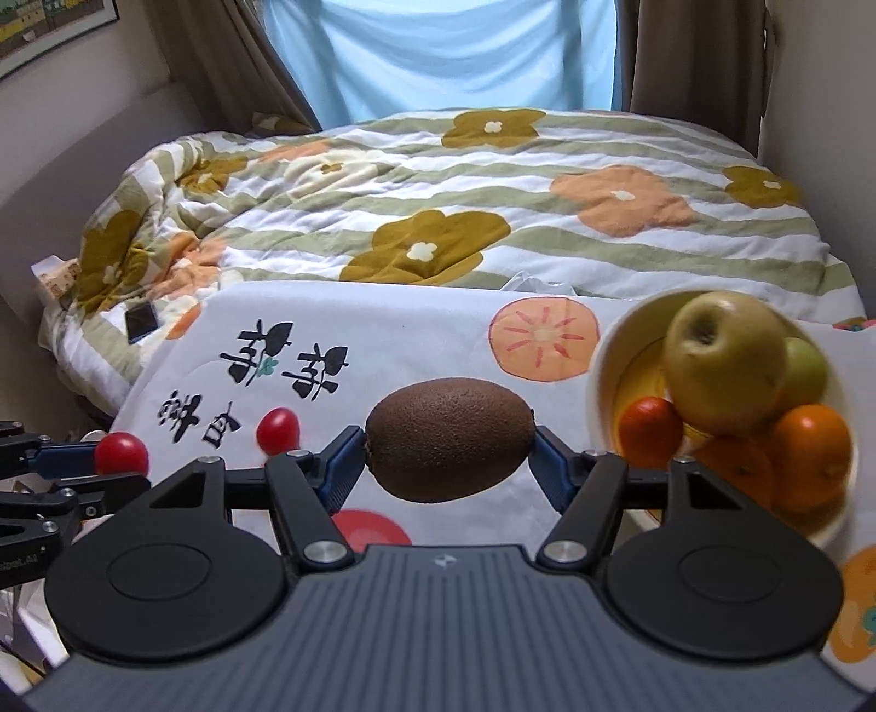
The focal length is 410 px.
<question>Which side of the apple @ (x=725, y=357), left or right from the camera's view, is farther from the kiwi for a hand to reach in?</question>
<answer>Right</answer>
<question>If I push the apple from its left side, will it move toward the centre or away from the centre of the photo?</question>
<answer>Away from the centre</answer>
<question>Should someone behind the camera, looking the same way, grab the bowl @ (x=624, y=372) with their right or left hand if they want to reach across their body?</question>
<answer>Left</answer>
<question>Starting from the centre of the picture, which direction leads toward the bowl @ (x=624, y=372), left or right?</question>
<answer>Right</answer>
